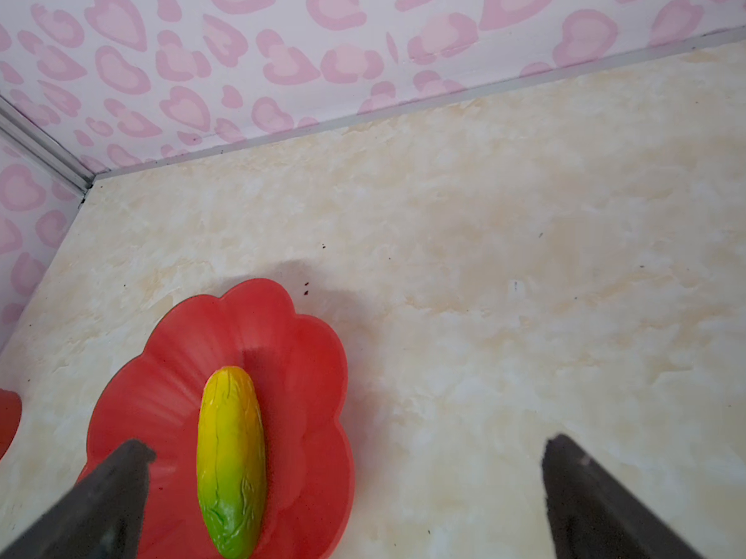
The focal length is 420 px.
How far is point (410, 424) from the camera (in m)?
0.312
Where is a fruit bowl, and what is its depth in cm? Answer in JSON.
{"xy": [247, 331], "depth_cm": 38.7}
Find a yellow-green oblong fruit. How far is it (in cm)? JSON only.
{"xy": [230, 448], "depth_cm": 30.3}
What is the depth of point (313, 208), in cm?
46.9
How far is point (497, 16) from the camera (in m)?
0.426
